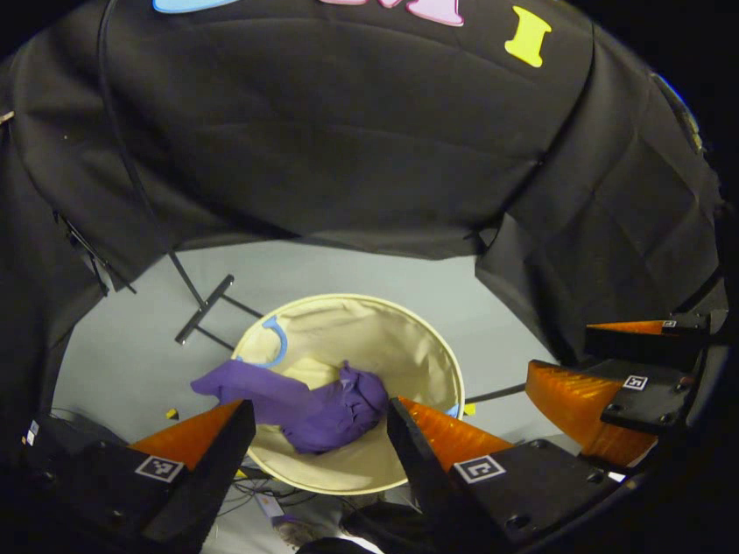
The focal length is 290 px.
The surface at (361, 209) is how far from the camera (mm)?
The camera is 742 mm from the surface at (361, 209).

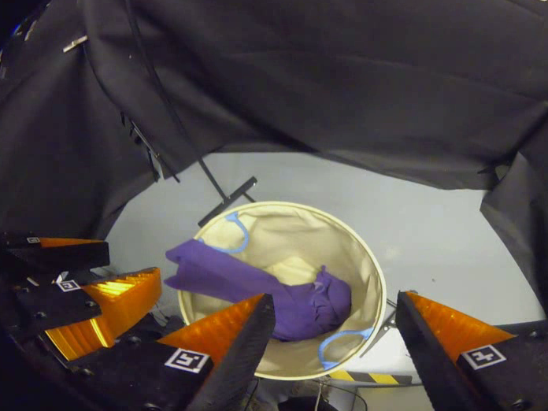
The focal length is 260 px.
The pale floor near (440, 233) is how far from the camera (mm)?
The camera is 730 mm from the pale floor near (440, 233).

